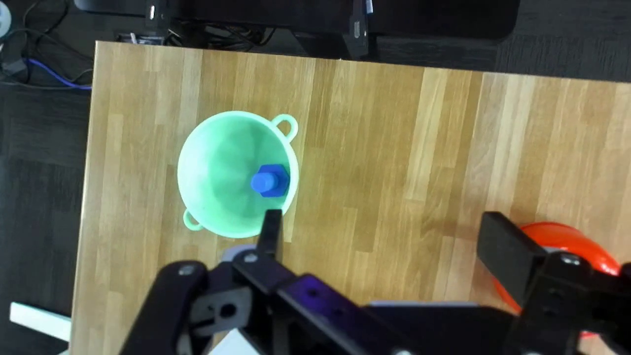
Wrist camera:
Which of these is closer to the viewer: the pale green bowl at column 217, row 163 or the red pot at column 567, row 237?

The red pot

More than 0.08 meters wide: is that true of the pale green bowl at column 217, row 163? Write 1 for yes and 0 for no.

1

Estimate the true distance between the pale green bowl at column 217, row 163 and the red pot at column 567, row 237.

0.418 meters

